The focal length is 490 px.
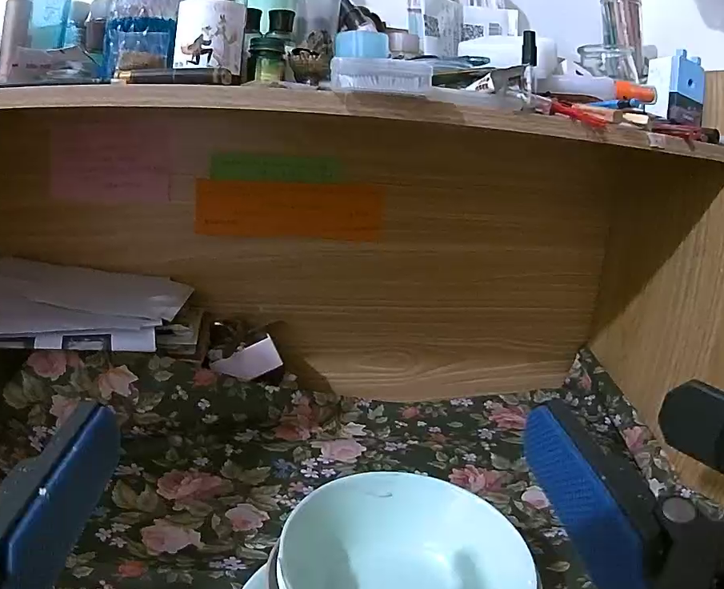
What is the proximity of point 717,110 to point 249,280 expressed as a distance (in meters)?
0.550

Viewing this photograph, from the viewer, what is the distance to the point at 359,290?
1.867 feet

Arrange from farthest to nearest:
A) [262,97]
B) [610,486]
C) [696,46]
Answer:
[696,46] > [262,97] > [610,486]

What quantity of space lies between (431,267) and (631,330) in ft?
0.884

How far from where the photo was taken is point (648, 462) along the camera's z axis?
1.453 feet

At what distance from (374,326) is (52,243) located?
0.395 meters

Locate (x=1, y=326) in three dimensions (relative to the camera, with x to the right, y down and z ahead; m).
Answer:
(-0.313, 0.033, 0.344)

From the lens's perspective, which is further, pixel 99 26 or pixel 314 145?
pixel 314 145

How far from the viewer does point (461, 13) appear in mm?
444

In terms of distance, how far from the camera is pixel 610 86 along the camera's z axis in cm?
36.8

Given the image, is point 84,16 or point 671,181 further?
point 671,181

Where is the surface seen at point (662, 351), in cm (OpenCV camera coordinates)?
(34.9, 7.0, 48.8)

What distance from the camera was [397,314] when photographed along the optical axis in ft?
1.923

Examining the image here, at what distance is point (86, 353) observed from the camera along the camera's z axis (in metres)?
0.387

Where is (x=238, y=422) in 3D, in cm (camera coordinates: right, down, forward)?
(-12.2, 13.1, 47.2)

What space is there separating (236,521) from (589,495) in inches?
14.20

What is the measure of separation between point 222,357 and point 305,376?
142 mm

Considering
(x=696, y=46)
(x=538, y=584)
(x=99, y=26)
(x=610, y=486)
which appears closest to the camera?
(x=610, y=486)

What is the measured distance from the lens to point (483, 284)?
0.595m

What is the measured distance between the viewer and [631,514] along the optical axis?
0.069 metres

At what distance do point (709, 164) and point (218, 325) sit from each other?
1.876 ft

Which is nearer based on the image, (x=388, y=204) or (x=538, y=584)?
(x=538, y=584)

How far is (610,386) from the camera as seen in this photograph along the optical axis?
55.4 centimetres
